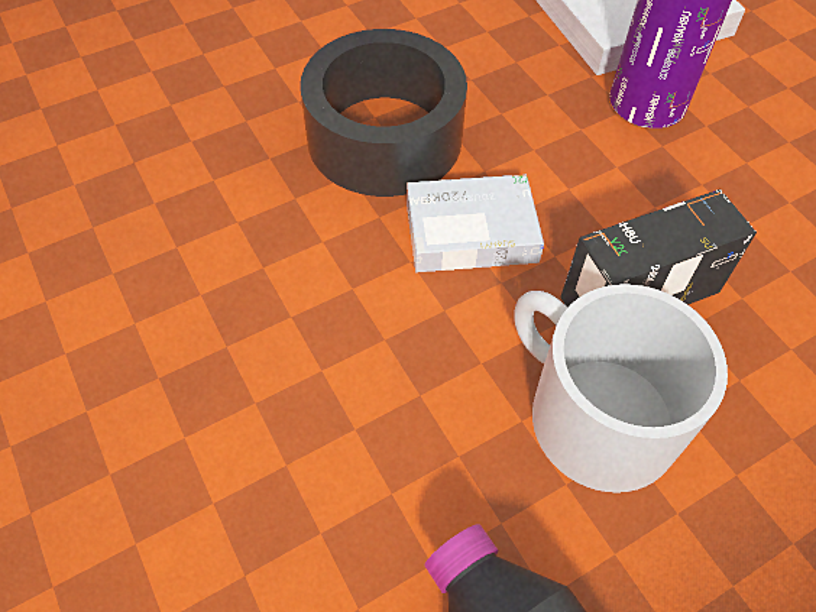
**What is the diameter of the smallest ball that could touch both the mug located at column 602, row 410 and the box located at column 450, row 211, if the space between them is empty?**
5.2 cm

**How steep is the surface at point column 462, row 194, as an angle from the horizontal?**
0°

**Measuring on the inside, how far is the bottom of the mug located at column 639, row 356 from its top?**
6.7 cm

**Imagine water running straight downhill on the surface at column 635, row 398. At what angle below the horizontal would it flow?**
0°

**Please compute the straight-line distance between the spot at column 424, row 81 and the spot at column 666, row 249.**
20.5 cm

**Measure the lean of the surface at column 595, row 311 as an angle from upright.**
0°

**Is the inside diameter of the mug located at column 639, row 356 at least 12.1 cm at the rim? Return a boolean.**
false

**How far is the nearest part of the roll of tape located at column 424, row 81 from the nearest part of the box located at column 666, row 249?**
11.2 cm

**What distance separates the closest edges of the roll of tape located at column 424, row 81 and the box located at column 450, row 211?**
0.7 cm

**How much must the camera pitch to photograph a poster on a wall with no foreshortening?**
58°

